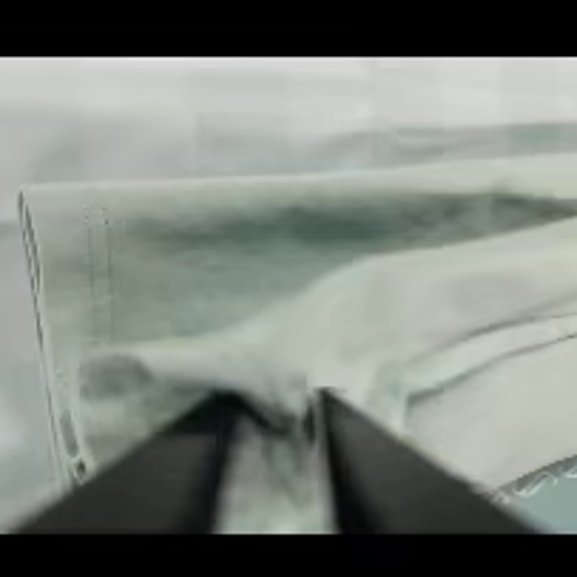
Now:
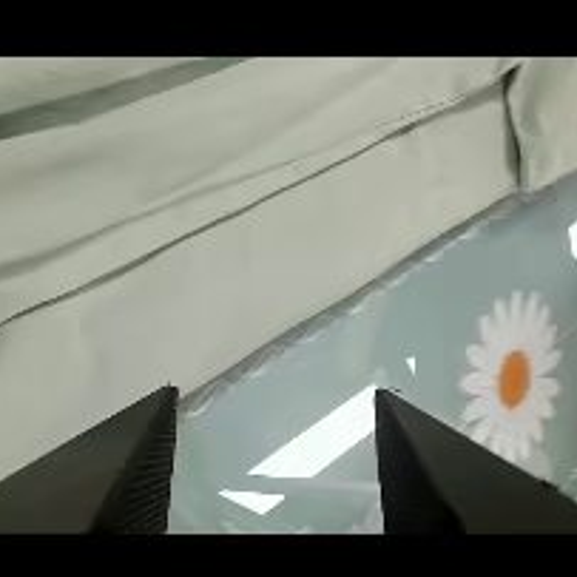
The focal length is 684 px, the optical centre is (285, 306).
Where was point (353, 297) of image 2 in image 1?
[576, 462]
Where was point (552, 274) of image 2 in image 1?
out of view
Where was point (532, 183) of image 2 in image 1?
out of view
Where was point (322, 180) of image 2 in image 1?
[574, 339]
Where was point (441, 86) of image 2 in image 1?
out of view
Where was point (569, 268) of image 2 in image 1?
out of view
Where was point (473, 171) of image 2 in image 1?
out of view
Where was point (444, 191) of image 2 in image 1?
out of view
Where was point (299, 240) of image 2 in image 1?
[542, 390]
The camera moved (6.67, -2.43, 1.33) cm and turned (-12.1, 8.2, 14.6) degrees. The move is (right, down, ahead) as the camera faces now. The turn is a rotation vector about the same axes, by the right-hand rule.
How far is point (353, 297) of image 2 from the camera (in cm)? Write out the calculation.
Match in image 1: (576, 462)
Lens distortion: small
With the camera's turn undone = (576, 462) rotated by (12.1, -8.2, -14.6) degrees = (474, 251)
Parallax in x = 474 − 353 = 121 px
Pixels from centre = 474 − 285 = 189 px
Depth = (focal length × move right − pixels from centre × move ahead) / parallax = (684 × 6.67 − 189 × 1.33) / 121 = (4562.28 − 251.37) / 121 = 4310.91 / 121 = 35.6 cm
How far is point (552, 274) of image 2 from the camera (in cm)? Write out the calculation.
Match in image 1: out of view, so can't triangulate
Estimated depth ≈ 47.9 cm
